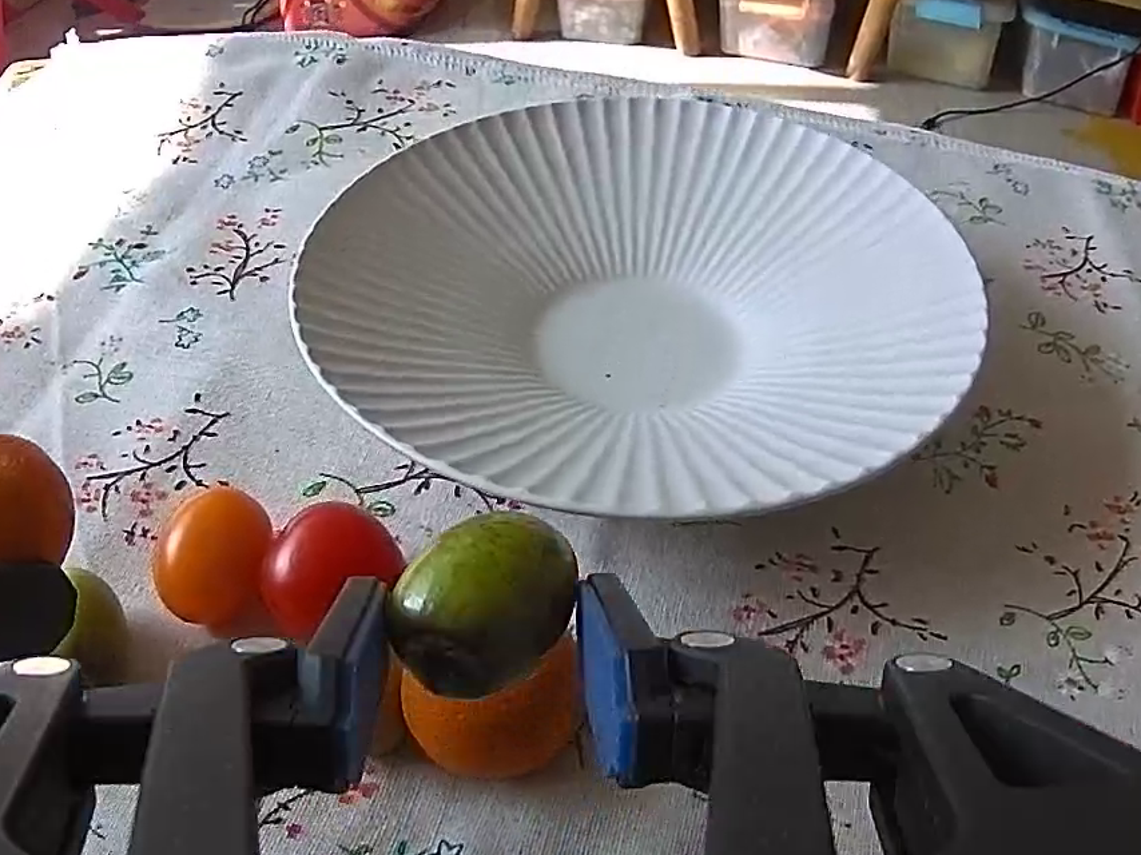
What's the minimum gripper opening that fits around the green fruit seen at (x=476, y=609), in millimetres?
30mm
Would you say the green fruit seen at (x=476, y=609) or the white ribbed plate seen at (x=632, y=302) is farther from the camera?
the white ribbed plate
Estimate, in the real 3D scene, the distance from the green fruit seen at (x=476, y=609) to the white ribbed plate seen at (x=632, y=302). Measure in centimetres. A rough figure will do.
22cm
